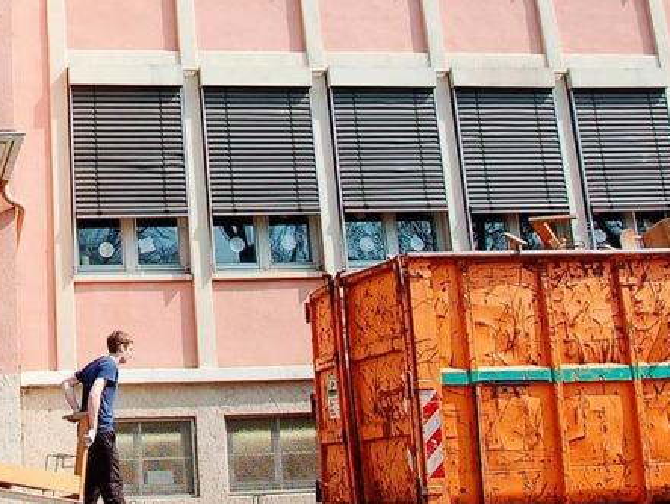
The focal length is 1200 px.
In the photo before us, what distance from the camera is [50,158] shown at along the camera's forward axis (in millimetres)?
13613

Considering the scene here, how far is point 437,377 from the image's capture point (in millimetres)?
9526

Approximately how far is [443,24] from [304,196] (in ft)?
9.79

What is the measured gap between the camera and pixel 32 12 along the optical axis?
14005mm

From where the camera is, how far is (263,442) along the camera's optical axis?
44.4 feet

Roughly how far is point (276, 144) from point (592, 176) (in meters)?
4.02

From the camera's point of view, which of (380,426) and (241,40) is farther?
(241,40)

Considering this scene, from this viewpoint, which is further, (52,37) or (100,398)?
(52,37)

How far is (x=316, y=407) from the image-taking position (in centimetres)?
1133

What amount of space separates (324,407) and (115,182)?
13.8 feet

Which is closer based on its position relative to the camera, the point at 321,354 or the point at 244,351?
the point at 321,354

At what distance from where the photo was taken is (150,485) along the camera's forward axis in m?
13.1

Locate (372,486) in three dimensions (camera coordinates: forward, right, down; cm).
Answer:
(1019, 32, 197)

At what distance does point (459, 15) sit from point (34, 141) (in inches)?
219

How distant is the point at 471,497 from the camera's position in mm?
9493

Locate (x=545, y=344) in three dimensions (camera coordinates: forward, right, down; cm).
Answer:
(991, 172, 76)

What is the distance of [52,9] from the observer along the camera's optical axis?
1404cm

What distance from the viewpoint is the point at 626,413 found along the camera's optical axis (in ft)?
32.8

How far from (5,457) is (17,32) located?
497 centimetres

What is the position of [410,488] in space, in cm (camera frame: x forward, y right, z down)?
(949, 59, 185)

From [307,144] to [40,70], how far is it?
10.6ft
